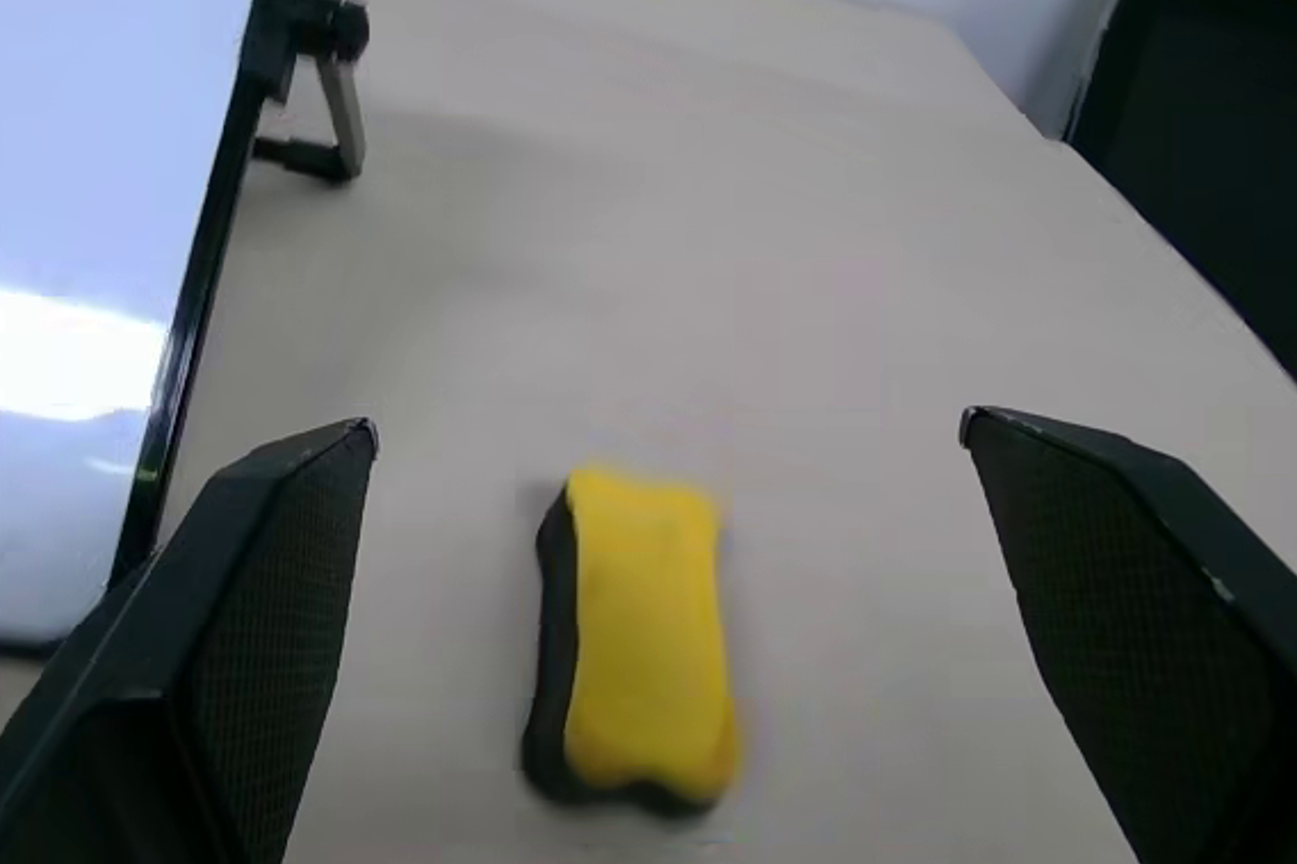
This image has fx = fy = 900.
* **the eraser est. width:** 0.038 metres
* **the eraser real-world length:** 0.067 metres
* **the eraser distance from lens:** 0.177 metres
